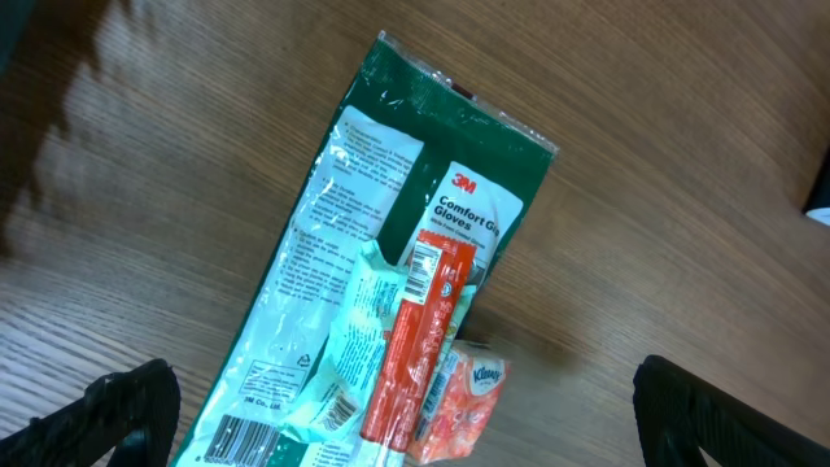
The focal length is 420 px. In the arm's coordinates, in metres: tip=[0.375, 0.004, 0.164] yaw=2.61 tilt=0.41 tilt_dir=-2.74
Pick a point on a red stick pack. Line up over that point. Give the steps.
Red stick pack: pixel (442, 254)
Going straight down, the gripper lands at: (345, 258)
Error right in the picture ≈ 0.050 m
Error up in the picture ≈ 0.006 m
Picture right, in the arm's axes = (cos(yaw), sin(yaw)) = (cos(2.61), sin(2.61)) = (-0.862, 0.507)
Picture up, in the arm's axes = (-sin(yaw), cos(yaw)) = (-0.507, -0.862)
Move = error right × picture right + error up × picture up = 0.050 × (-0.862, 0.507) + 0.006 × (-0.507, -0.862) = (-0.046, 0.020) m
Target = tip + move = (0.375, 0.004) + (-0.046, 0.020) = (0.329, 0.024) m
Length of the move = √((-0.046)² + 0.020²) = 0.050 m
Lined up already (within 0.02 m)? 0.050 ≥ 0.02, so no
